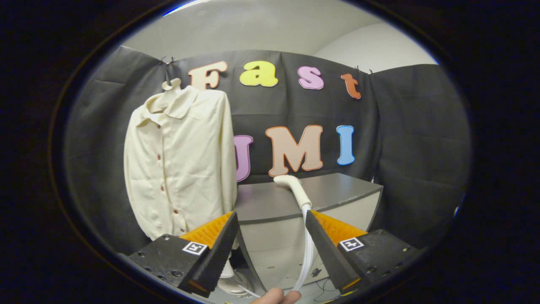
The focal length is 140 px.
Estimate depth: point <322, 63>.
Depth: 78.2 cm.
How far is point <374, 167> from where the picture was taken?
That's 94.7 cm.
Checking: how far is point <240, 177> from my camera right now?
That's 76.6 cm.
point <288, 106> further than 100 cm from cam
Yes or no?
no
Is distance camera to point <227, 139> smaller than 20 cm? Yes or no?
no
